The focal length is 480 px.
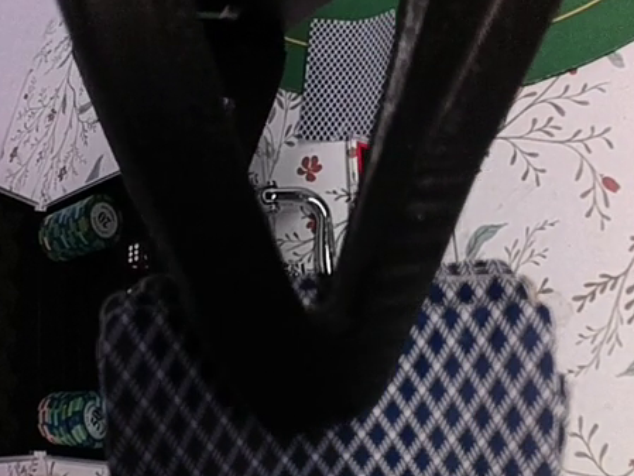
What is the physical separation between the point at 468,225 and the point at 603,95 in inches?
4.29

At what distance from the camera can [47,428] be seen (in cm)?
28.4

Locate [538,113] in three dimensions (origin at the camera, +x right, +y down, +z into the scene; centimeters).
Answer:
(12.2, -6.9, 24.1)

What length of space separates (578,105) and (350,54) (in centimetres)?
14.4

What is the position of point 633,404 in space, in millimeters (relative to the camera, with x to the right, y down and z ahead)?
(150, 80, 186)

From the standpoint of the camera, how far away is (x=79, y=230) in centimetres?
31.5

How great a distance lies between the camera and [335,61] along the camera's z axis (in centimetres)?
29.7

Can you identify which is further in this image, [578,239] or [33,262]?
[33,262]

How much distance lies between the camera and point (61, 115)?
1.446ft

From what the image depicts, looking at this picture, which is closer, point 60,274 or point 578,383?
point 578,383

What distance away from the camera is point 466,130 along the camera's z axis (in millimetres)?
50

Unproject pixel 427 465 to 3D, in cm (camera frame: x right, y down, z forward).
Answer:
(1.1, 2.4, 4.6)

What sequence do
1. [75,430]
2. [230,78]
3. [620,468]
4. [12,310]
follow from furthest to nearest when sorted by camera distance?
1. [12,310]
2. [75,430]
3. [620,468]
4. [230,78]

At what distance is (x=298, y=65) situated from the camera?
31.6 cm

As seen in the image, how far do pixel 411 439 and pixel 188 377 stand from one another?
25mm

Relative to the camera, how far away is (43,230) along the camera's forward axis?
0.331 metres

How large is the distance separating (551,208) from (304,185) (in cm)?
14.4

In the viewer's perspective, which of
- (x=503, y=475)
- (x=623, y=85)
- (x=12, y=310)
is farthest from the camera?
(x=12, y=310)

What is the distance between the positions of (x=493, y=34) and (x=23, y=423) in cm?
37.9

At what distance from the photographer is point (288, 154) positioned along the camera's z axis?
303mm

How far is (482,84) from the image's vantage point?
4.8 cm

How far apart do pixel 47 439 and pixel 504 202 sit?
34.3 centimetres

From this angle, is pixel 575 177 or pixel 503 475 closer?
pixel 503 475
